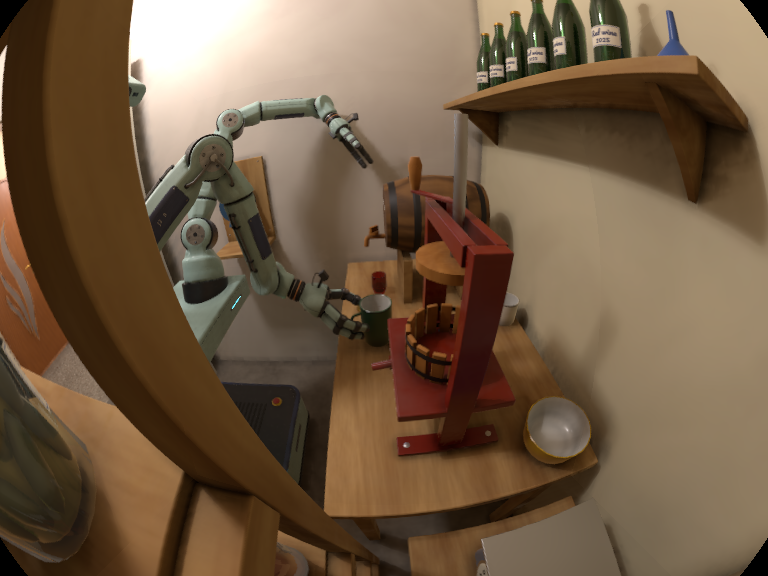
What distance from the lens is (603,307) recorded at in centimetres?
48.2

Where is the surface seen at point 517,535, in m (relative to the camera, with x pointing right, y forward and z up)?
(0.205, 0.266, -0.380)

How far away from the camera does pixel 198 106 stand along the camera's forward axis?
86.8cm

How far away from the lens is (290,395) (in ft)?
3.699

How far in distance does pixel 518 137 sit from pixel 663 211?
0.599 m

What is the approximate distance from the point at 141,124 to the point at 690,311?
6.672ft

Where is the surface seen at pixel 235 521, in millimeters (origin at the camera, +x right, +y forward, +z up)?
(-67, 80, -105)

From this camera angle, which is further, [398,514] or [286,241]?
[286,241]

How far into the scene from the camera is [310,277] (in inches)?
53.73

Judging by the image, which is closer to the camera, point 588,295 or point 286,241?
point 588,295

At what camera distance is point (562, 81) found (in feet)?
0.922

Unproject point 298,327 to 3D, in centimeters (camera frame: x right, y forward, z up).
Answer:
(-49.2, 152.6, -22.7)

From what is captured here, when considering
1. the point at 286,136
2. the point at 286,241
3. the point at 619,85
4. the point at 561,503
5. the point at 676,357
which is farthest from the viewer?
the point at 286,241

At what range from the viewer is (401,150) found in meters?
1.072

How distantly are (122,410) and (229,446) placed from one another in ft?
0.151

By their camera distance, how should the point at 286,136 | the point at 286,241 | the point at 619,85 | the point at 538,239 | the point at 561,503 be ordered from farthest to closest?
the point at 286,241
the point at 286,136
the point at 538,239
the point at 561,503
the point at 619,85

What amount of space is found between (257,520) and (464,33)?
1.442 meters

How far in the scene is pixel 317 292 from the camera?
2.335 feet

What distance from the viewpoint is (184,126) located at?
904mm

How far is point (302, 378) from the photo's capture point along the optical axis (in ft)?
5.050

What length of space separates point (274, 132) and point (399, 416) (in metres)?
1.156

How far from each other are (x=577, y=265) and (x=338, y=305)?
3.799 ft
